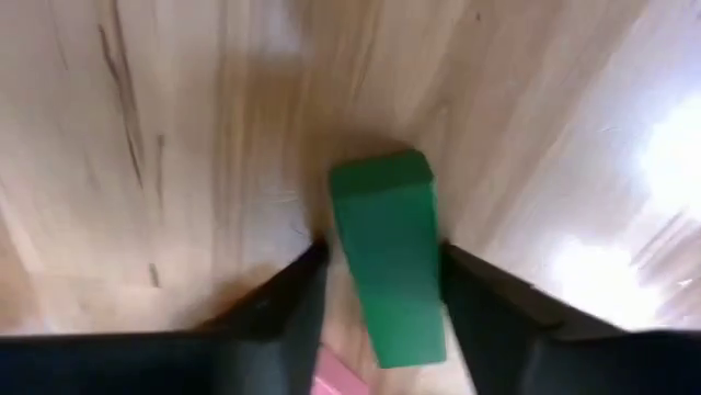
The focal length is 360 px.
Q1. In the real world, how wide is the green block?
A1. 0.9in wide.

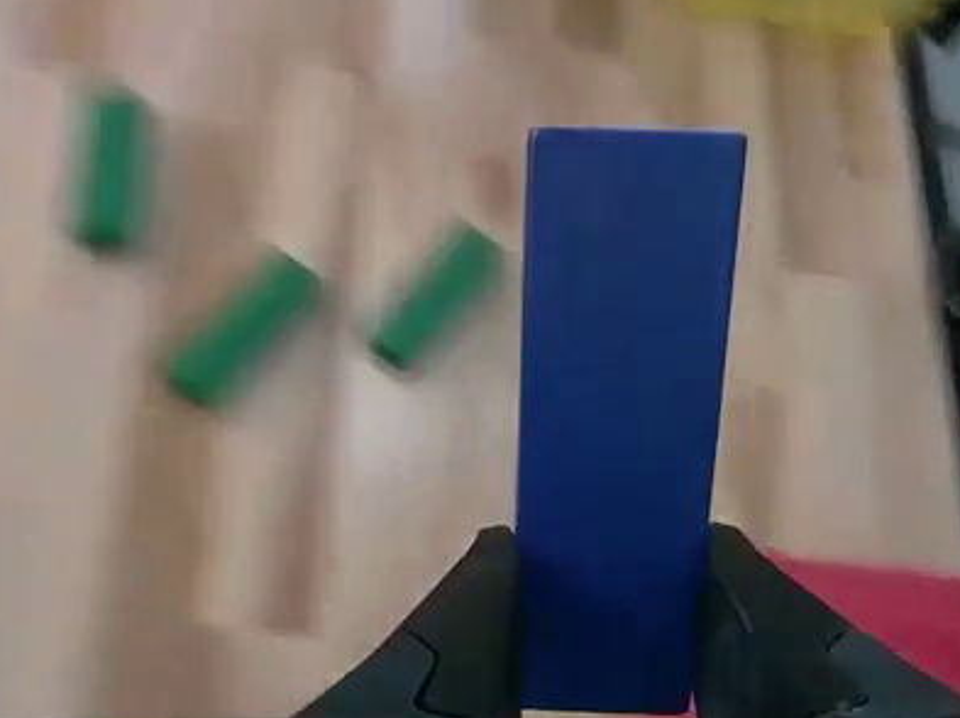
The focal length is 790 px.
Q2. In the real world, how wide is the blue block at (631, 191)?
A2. 0.9in wide.

